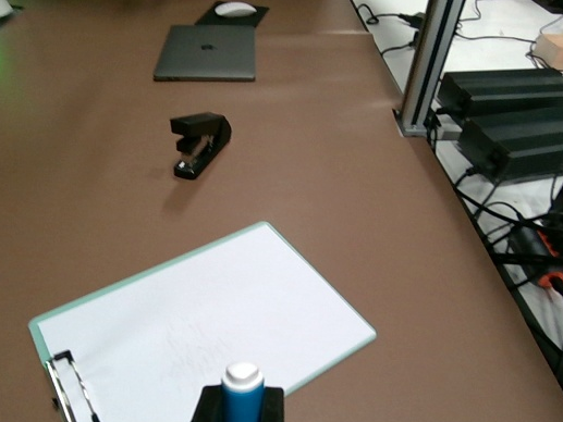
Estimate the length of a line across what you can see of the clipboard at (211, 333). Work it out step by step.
Physical span: about 30.8 cm
Edge pixels: (56, 399), (329, 284)
Span in the image = sqrt((329 - 56)^2 + (399 - 284)^2) = 296 px
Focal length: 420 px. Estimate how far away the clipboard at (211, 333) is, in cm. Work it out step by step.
Distance = focal length * physical span / span in the image = 420 * 30.8 / 296 = 43.7 cm
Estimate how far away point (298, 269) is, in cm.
52.0
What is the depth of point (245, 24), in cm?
112.7
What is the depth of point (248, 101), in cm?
82.1
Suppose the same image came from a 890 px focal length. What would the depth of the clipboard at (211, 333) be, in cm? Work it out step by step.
Distance = focal length * physical span / span in the image = 890 * 30.8 / 296 = 92.6 cm
